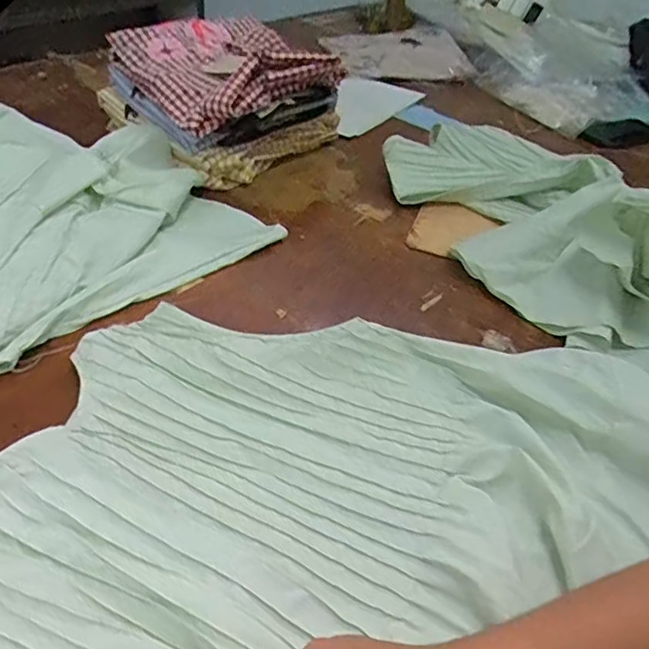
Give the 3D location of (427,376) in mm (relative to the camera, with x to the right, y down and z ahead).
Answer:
(92, 46, 482)

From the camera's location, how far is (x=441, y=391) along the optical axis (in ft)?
1.552

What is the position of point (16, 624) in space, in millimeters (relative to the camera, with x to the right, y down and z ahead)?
(-186, 182, 328)

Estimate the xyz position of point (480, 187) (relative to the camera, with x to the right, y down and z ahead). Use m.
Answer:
(0.210, -0.185, 0.721)

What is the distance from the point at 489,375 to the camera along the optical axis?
0.465 metres

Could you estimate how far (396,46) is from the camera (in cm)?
112.0

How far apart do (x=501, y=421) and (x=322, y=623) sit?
8.34 inches

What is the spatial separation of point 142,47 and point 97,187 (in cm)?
28.7

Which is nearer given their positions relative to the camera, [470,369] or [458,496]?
[458,496]

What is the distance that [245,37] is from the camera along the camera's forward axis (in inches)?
33.23

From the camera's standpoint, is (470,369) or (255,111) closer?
(470,369)

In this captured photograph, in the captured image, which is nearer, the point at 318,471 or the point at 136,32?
the point at 318,471

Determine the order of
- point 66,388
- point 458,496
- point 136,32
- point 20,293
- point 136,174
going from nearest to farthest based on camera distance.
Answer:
point 458,496
point 66,388
point 20,293
point 136,174
point 136,32

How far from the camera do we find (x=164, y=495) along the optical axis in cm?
38.6

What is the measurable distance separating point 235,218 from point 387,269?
201mm

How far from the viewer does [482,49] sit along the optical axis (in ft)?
3.668

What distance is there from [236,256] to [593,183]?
43.2cm

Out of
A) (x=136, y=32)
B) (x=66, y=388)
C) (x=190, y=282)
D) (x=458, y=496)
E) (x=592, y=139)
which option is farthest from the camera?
(x=592, y=139)

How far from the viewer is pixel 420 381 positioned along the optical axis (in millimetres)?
479

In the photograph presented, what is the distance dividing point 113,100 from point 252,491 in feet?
2.164

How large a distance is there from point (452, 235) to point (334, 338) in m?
0.292

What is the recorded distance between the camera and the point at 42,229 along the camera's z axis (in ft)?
1.849

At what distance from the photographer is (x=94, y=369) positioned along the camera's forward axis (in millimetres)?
466
